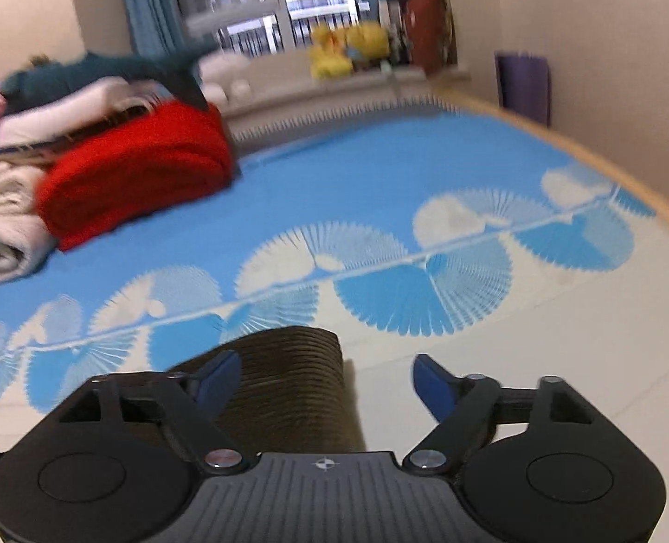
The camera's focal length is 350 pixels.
how far is it the point at (185, 320) to the point at (612, 338)
A) 1.96m
B) 0.59m
C) 0.33m
D) 1.08m

B

how far is it the point at (409, 61) to the point at (247, 241)
A) 0.53m
B) 5.49m
C) 1.16m
D) 2.52m

C

how far is it the point at (326, 98) to the point at (266, 353)
A) 2.53m
B) 5.42m
C) 1.18m
D) 0.55m

C

